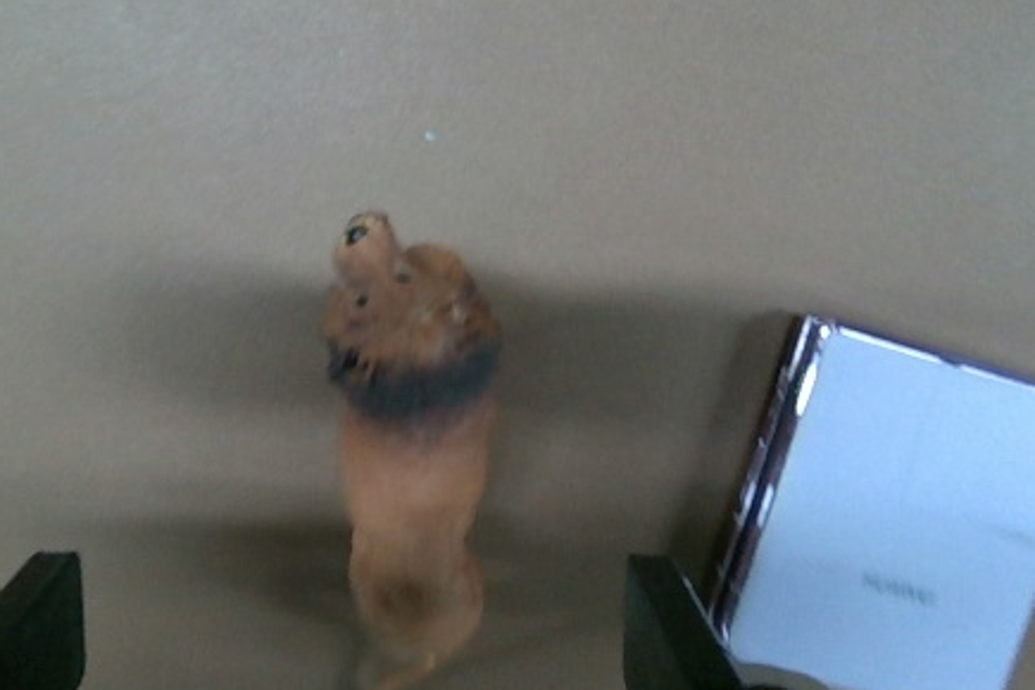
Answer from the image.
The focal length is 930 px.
<question>Pushing the lion statue in a straight line until it touches the pale lavender rectangular phone: which way does the lion statue travel in the camera's view, right or left?</question>
<answer>right</answer>
<question>If only the left half of the picture were blacked out, would the pale lavender rectangular phone be mostly blacked out too?</question>
<answer>no</answer>
